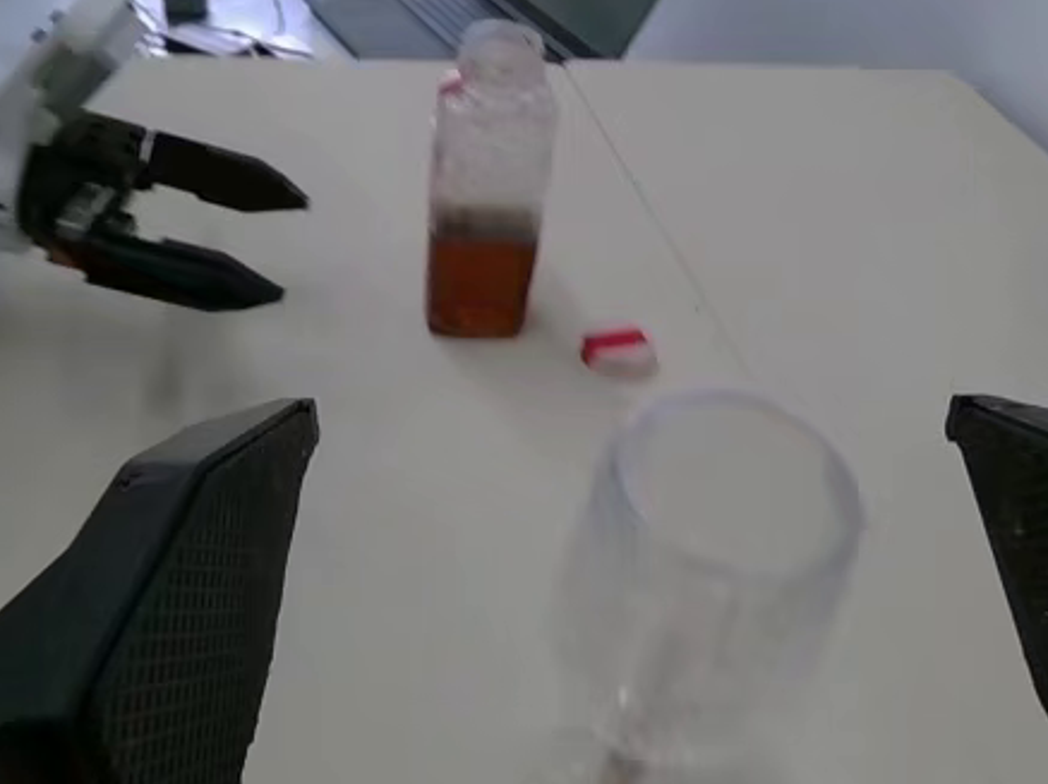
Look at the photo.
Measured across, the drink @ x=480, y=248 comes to 0.051m.
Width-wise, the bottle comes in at 0.054m.
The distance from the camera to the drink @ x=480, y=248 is 0.466m.
